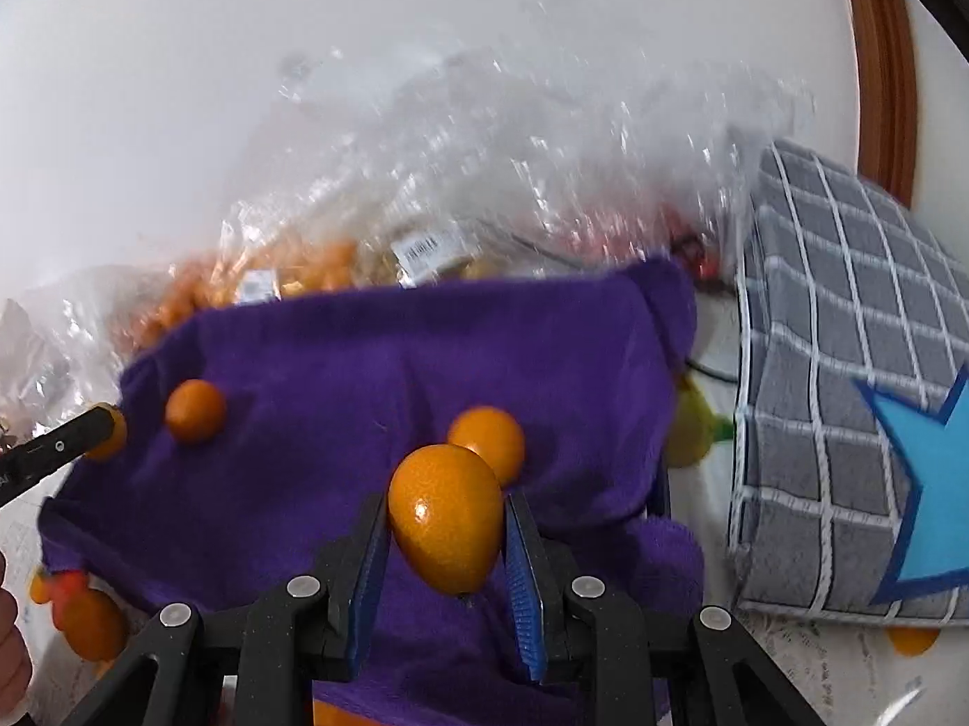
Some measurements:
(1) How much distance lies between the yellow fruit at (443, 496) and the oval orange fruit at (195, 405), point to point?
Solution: 19.4cm
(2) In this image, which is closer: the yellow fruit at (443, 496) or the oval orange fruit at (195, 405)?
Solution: the yellow fruit
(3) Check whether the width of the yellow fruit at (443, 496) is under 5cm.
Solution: yes
